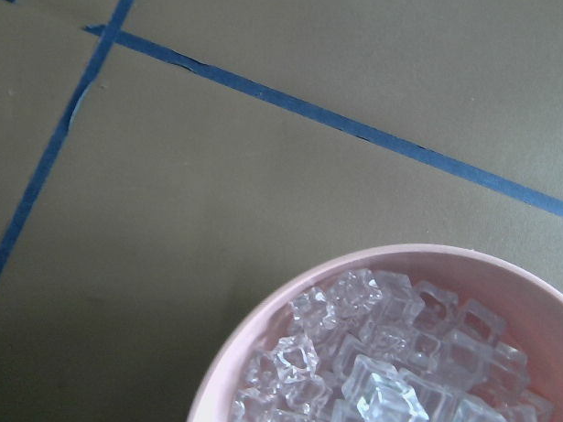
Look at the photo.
Input: How far apart, point to point, are the ice at (382, 379) and point (80, 265) (inches)? Digits only.
Output: 8.0
Input: What's the straight distance from point (188, 35) over to point (128, 308) (inches)? Digits only.
Output: 7.6
Input: Which lies at the greater depth: the ice at (382, 379) or point (80, 265)?
Output: point (80, 265)
Input: Say the depth of point (29, 280). [inches] Digits only.
Output: 11.1
Input: distance from camera to point (220, 297) (inches)? Digits only.
Output: 11.0
